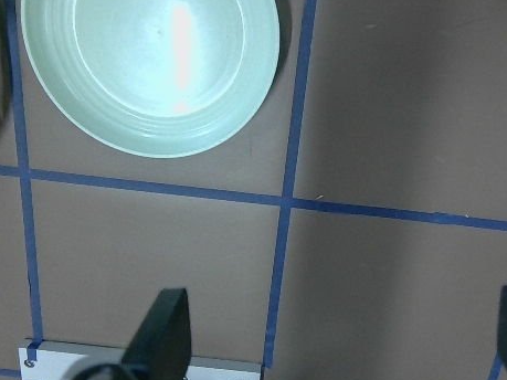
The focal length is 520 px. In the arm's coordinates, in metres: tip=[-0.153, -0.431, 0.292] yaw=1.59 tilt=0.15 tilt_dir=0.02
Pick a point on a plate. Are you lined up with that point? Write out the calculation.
Plate: pixel (150, 30)
Spot straight below the gripper: (326, 94)
Offset right in the picture: about -0.140 m
Offset up in the picture: about 0.056 m
Picture right, in the arm's axes = (cos(yaw), sin(yaw)) = (cos(1.59), sin(1.59)) = (-0.019, 1.000)
Picture up, in the arm's axes = (-sin(yaw), cos(yaw)) = (-1.000, -0.019)
Move = offset right * picture right + offset up * picture up = -0.140 * (-0.019, 1.000) + 0.056 * (-1.000, -0.019) = (-0.053, -0.141) m
Goal = tip + move = (-0.153, -0.431) + (-0.053, -0.141) = (-0.206, -0.572) m
Length of the move = sqrt((-0.053)^2 + (-0.141)^2) = 0.151 m
Lined up (within 0.02 m)? 0.151 >= 0.02, so no
